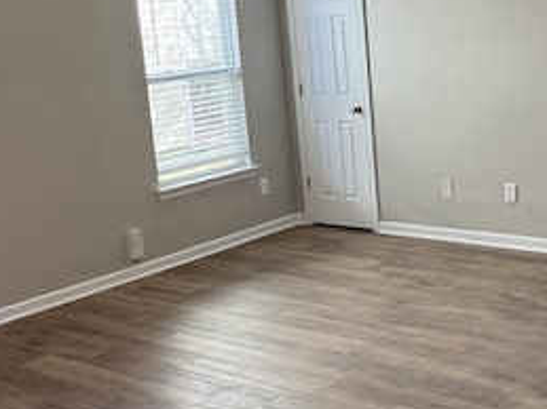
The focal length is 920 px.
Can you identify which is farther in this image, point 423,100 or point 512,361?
point 423,100

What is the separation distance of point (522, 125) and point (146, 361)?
9.02 feet

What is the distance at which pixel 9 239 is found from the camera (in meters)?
5.43

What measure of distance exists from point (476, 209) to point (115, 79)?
98.8 inches

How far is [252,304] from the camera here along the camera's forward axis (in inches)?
211

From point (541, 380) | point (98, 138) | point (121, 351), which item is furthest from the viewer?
point (98, 138)

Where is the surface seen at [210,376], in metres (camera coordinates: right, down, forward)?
(-0.29, 0.80, 4.37)

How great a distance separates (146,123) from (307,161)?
150 centimetres

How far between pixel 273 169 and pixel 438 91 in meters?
1.51

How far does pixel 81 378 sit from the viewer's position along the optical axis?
14.8 feet

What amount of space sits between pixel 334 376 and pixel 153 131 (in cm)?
254

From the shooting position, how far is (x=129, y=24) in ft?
19.4

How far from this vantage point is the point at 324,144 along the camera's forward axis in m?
6.93

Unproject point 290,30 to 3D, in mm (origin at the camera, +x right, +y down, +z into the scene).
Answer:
(132, -1318, 6896)

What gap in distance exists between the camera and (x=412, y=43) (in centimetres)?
615

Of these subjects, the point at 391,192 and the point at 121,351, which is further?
the point at 391,192

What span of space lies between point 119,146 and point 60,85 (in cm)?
57

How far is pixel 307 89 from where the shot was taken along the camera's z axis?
692 centimetres

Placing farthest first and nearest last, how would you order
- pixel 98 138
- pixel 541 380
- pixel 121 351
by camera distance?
pixel 98 138 > pixel 121 351 > pixel 541 380

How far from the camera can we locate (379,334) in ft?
15.3

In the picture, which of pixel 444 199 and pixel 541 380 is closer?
pixel 541 380

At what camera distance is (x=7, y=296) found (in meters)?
5.47

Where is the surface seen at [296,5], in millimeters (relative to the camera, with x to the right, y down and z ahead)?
(177, -1491, 6800)
